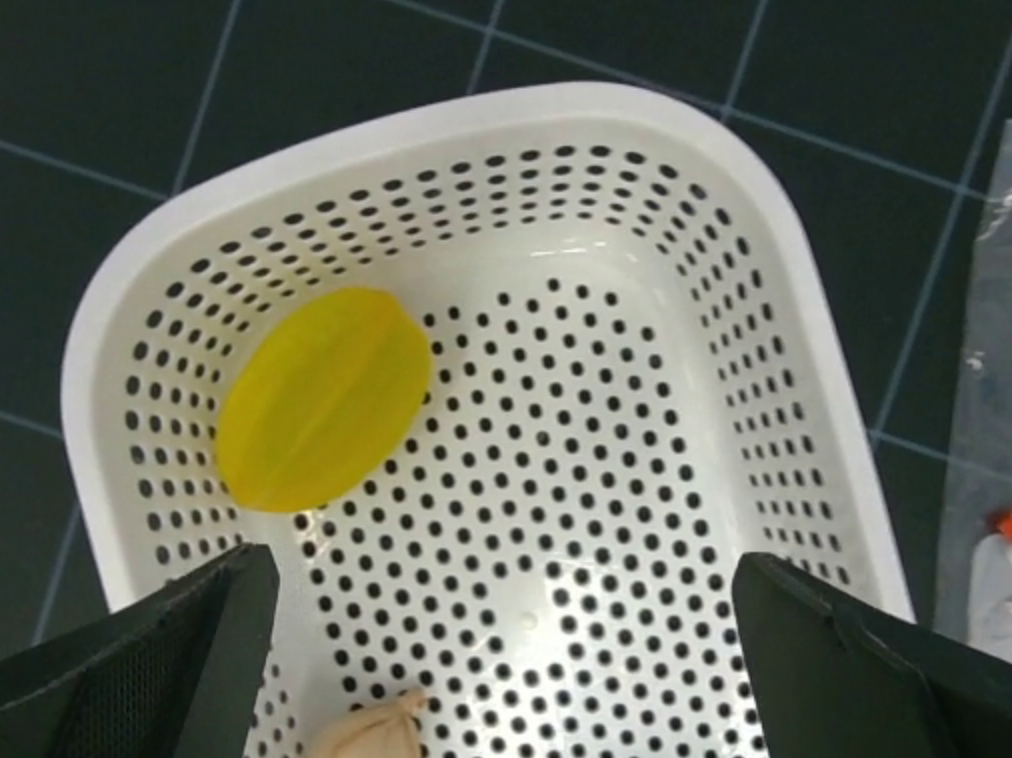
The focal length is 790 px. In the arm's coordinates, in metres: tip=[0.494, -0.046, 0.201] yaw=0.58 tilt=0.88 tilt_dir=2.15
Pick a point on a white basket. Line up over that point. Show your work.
White basket: at (639, 419)
Where the gripper would land: (509, 513)
Offset right in the picture ≈ 0.053 m
Offset up in the picture ≈ 0.038 m
Picture right, in the arm's axes = (cos(yaw), sin(yaw)) = (cos(0.58), sin(0.58)) = (0.836, 0.548)
Picture up, in the arm's axes = (-sin(yaw), cos(yaw)) = (-0.548, 0.836)
Move = offset right · picture right + offset up · picture up = 0.053 · (0.836, 0.548) + 0.038 · (-0.548, 0.836) = (0.023, 0.061) m
Goal = tip + move = (0.494, -0.046) + (0.023, 0.061) = (0.517, 0.015) m
Length of the move = √(0.023² + 0.061²) = 0.065 m
Lined up already (within 0.02 m)? 0.065 ≥ 0.02, so no
